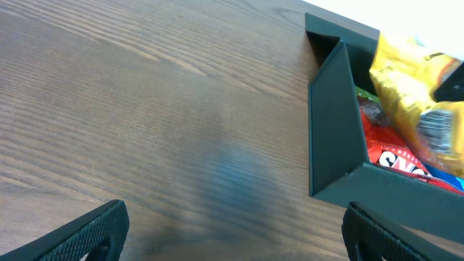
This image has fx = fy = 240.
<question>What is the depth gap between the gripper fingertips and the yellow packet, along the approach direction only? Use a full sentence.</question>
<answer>Ignoring sideways offset, the yellow packet is ahead of the fingertips along the gripper's pointing direction by 13.9 cm.</answer>
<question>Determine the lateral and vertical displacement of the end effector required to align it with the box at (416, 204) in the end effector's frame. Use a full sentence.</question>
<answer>The sideways and vertical offset from the gripper's axis to the box at (416, 204) is 16.8 cm to the right and 8.2 cm down.</answer>
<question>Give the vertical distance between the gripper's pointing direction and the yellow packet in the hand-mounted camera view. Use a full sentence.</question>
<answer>The gripper's vertical error to the yellow packet, expressed in its own frame, is 2.9 cm up.</answer>
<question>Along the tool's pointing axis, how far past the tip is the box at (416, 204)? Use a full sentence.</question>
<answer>Depth-wise, along the approach, the box lies in front of the fingers by 9.2 cm.</answer>
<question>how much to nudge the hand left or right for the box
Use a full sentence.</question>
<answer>The side-to-side move that centers the gripper on the box is 16.8 cm to the right.</answer>
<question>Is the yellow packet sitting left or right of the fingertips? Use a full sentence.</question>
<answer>Relative to my fingers, the yellow packet is on my right.</answer>
